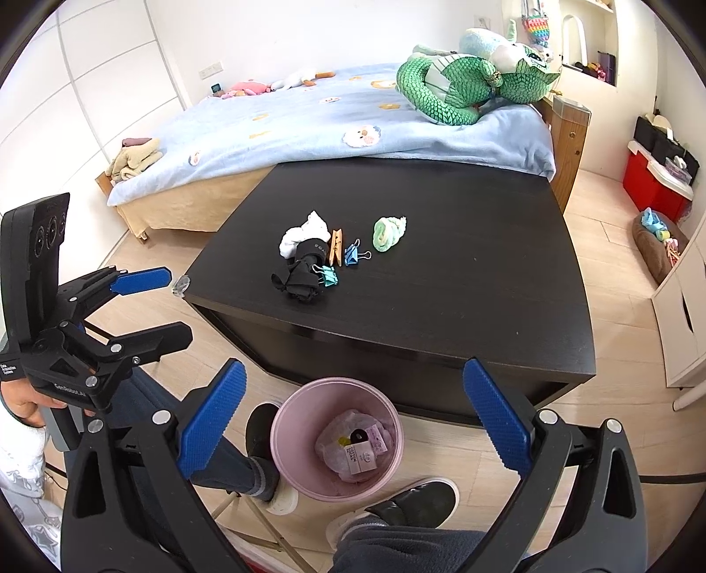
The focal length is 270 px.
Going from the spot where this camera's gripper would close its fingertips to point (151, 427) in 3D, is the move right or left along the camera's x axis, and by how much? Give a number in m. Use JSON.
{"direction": "left", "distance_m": 0.062}

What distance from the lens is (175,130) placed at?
106.8 cm

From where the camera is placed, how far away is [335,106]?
762 millimetres

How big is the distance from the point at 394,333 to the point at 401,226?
0.471 ft

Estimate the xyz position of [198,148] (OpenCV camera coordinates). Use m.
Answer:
(-0.492, -0.438, 0.687)

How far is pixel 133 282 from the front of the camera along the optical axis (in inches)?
7.10

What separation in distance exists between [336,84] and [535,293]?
4.237 feet

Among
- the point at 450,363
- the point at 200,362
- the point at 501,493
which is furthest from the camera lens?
the point at 200,362

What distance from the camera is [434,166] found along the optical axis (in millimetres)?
459

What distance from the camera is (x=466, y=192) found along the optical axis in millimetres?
394

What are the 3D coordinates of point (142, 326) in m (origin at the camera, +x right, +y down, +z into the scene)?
(-0.884, 0.172, 0.880)

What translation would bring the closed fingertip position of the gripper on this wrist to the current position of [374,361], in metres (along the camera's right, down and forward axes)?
(0.030, 0.069, 0.237)

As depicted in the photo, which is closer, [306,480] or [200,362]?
[306,480]

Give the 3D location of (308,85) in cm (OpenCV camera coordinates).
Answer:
(-24.1, -108.2, 116.6)

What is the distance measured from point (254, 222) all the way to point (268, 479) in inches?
19.04

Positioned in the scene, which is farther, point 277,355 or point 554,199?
point 277,355

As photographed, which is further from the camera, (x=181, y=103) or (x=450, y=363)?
(x=181, y=103)

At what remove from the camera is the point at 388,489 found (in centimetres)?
45.6

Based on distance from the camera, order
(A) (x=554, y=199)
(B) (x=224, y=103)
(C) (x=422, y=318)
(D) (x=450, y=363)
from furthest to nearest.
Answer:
(B) (x=224, y=103) > (A) (x=554, y=199) > (C) (x=422, y=318) > (D) (x=450, y=363)

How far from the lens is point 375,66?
1.124 metres

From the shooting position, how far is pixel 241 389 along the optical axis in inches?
4.02

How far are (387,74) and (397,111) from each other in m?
0.701

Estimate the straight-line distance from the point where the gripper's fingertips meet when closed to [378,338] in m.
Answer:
0.144

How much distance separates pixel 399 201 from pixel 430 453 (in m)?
0.512

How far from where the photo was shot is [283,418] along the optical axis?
0.403m

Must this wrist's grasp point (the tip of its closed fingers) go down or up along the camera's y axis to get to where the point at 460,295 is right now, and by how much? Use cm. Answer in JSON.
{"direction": "up", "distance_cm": 2.6}

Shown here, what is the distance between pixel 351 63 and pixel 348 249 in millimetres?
1497
